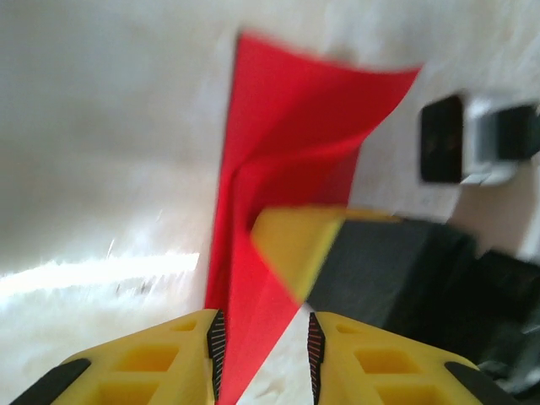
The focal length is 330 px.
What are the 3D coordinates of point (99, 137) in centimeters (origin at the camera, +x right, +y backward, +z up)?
(-5.2, -10.4, 2.1)

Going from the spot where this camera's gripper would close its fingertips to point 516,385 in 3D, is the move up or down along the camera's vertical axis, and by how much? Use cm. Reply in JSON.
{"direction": "down", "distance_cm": 2.5}

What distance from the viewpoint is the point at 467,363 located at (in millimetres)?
64

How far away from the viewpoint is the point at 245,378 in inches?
7.44

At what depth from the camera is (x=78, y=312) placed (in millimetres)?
117

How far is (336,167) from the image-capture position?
18.3 cm

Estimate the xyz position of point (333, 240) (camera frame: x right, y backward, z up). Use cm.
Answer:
(2.5, -12.1, -1.3)

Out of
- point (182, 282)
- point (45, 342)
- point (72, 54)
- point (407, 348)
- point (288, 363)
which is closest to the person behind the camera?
point (407, 348)

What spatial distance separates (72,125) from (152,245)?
0.167 feet

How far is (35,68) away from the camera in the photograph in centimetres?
8.8

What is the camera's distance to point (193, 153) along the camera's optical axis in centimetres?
12.6

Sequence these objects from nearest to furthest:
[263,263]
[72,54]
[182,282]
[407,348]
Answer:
1. [407,348]
2. [72,54]
3. [182,282]
4. [263,263]

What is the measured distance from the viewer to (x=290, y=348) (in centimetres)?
21.2

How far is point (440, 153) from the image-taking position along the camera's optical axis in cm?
16.0

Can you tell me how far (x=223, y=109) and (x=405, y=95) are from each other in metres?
0.132

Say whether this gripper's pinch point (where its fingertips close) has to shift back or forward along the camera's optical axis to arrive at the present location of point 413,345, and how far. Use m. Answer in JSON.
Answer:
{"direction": "back", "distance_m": 0.023}

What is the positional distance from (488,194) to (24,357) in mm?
189

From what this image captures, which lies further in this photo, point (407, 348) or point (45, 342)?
point (45, 342)

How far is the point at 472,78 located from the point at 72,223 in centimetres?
29.1

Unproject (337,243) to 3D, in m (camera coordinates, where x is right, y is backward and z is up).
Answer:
(0.026, -0.121, -0.014)

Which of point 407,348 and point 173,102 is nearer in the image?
point 407,348

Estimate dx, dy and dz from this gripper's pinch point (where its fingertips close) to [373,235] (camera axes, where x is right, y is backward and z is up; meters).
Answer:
(0.039, -0.027, 0.023)

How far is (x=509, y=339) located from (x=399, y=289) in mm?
35

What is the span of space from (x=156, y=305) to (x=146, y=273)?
1.7 cm

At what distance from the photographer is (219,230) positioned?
14.5 centimetres

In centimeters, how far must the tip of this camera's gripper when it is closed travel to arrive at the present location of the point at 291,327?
12.1

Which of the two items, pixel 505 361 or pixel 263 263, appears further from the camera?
pixel 263 263
